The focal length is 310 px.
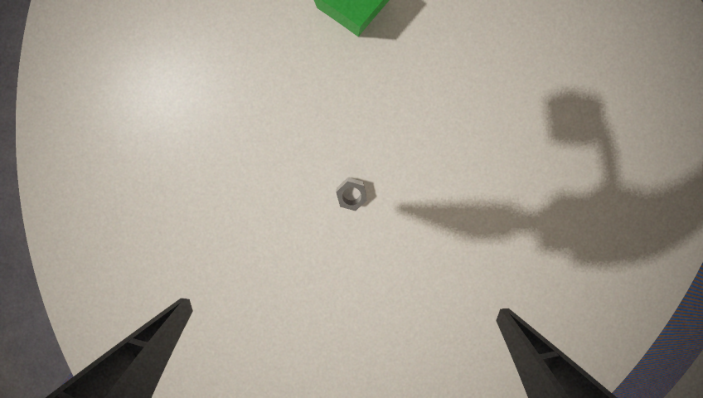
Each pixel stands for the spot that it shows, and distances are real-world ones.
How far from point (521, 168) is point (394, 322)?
141 mm

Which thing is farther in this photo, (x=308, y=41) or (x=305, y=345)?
(x=305, y=345)

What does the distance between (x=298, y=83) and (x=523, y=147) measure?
14.2cm

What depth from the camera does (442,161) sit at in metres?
0.180

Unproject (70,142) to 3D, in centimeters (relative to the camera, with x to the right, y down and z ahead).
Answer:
(-21.6, -4.4, 17.1)

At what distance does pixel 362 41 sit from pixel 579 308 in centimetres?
28.6

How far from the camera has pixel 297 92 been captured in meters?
0.166

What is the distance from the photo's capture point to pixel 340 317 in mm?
219

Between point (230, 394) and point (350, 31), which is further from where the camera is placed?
point (230, 394)

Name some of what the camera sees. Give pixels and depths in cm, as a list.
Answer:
- nut (351, 202): 18.4 cm

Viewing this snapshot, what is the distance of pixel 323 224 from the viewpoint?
0.634 ft

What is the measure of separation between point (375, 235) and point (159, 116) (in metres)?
0.158

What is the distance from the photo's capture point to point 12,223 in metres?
0.294

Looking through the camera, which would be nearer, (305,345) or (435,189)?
(435,189)

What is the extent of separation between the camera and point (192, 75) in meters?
0.161

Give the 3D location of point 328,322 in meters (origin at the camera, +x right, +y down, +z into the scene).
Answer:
(-0.017, 0.091, 0.220)

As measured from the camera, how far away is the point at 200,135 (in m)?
0.173

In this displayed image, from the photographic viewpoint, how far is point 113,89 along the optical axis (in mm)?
160
